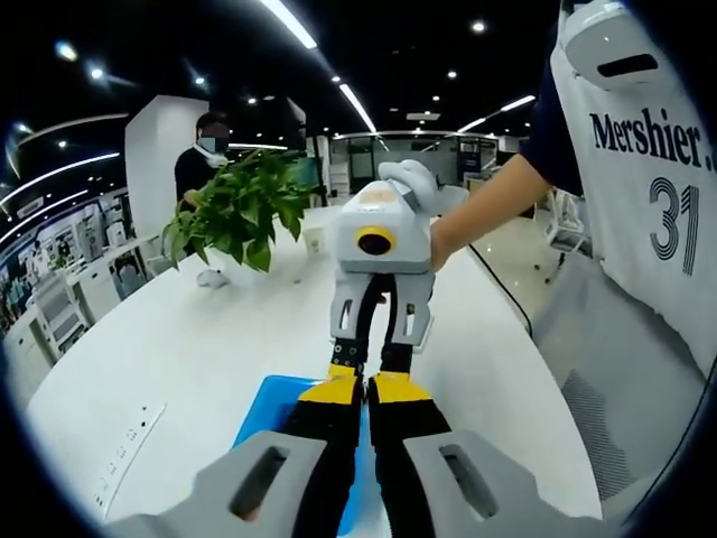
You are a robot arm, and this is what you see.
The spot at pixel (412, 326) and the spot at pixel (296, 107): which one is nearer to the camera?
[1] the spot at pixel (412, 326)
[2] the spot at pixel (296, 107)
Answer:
1
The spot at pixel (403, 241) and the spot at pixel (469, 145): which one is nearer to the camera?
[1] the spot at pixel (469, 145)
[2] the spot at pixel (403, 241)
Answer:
2
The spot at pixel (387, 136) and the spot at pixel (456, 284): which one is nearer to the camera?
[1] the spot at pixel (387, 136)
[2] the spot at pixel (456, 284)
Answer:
2
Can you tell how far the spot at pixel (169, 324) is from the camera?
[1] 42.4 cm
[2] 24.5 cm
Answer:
1
